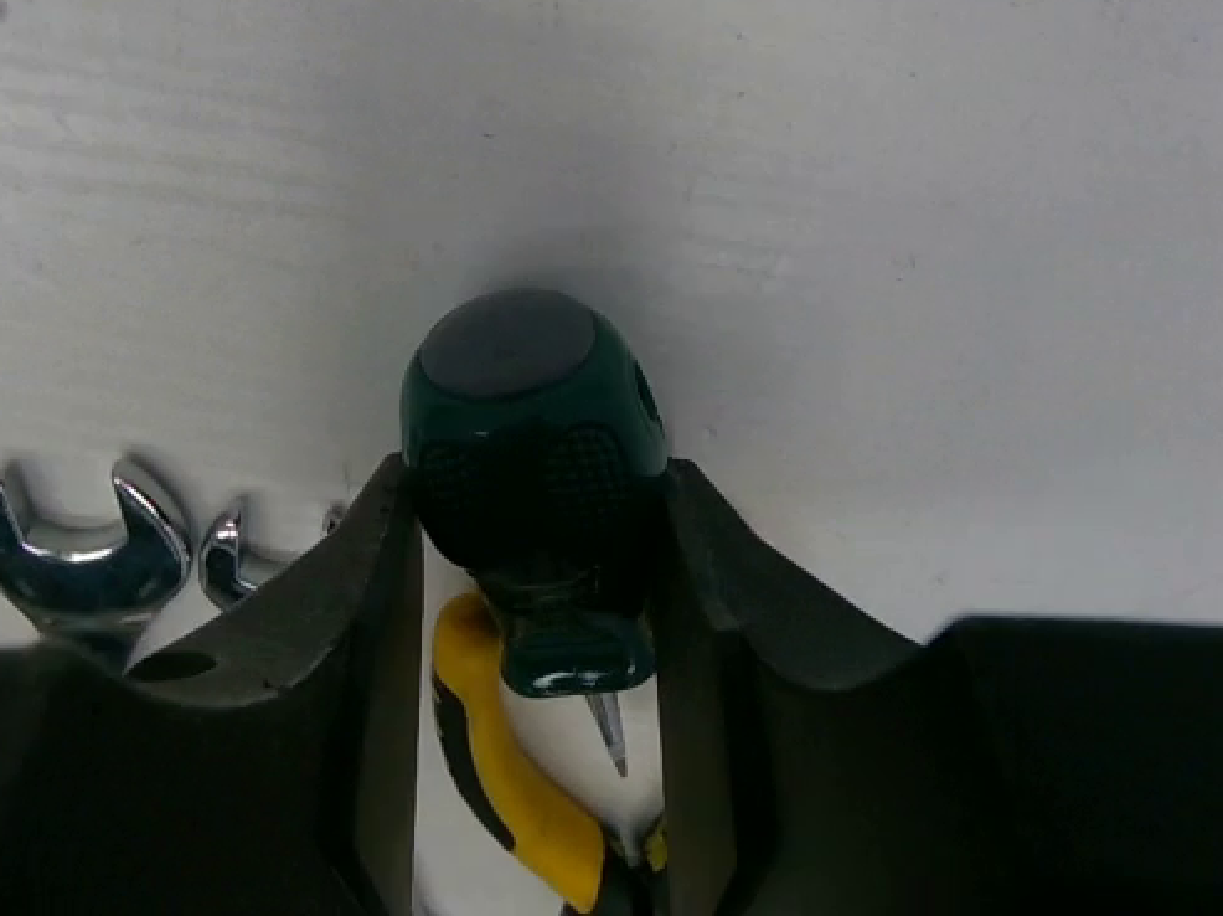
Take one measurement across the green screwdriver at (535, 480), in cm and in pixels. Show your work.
Actual span ≈ 5.4 cm
Edge pixels: (535, 291), (535, 696)
Apparent span = 696 - 291 = 405 px
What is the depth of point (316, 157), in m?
0.127
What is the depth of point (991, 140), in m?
0.132
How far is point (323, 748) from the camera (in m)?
0.065
